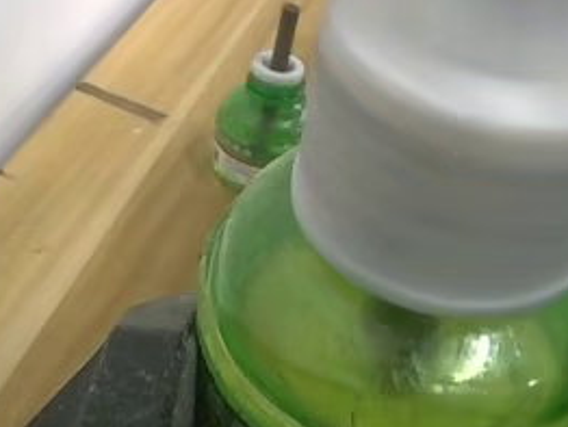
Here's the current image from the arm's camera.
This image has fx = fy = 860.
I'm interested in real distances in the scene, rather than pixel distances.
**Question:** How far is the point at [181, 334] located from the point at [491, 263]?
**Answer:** 32mm.

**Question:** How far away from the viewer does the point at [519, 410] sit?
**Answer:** 67mm.

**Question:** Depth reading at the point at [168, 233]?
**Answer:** 357mm.

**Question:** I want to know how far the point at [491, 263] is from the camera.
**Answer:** 61mm.

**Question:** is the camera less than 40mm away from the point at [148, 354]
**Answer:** No.

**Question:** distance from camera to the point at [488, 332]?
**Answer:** 66mm.

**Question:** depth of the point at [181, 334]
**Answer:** 80mm.

